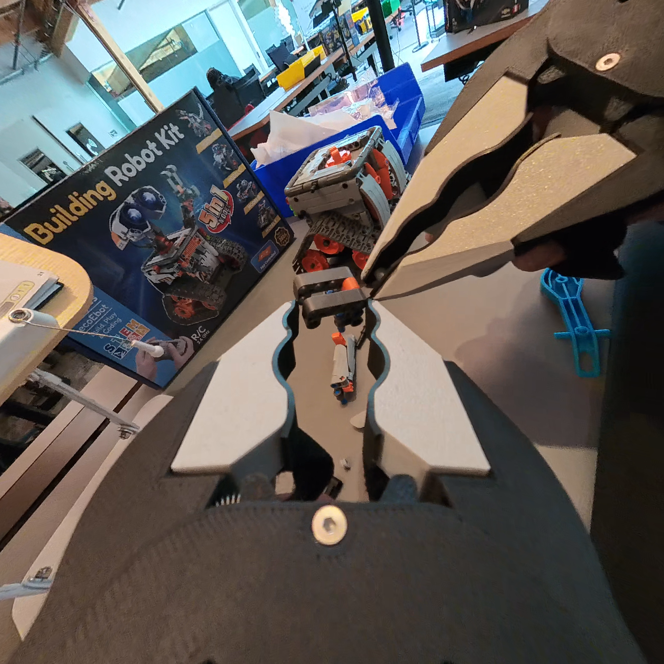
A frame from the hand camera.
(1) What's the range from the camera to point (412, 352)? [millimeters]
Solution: It's roughly 97 mm from the lens.
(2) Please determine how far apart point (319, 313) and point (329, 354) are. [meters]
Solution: Somewhere around 0.160 m.
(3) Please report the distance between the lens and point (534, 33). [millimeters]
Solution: It's roughly 113 mm from the lens.
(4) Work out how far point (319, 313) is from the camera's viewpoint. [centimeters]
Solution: Estimated at 13.3 cm.
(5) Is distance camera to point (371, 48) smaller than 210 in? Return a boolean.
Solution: true
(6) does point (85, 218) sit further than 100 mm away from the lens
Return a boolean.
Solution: true
